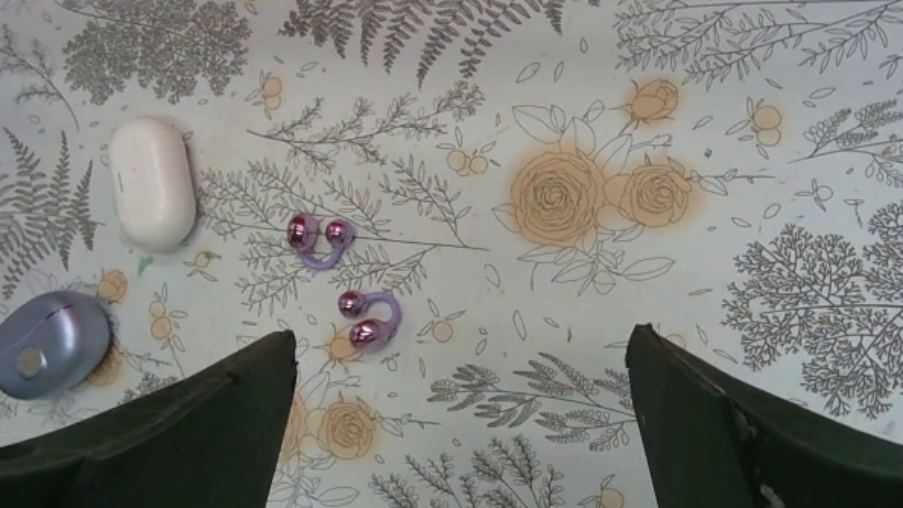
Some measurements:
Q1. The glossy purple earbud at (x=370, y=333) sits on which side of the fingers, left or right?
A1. From what I can see, left.

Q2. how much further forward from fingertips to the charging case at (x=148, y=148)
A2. Around 0.147 m forward.

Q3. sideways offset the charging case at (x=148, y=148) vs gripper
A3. It comes to 0.154 m to the left.

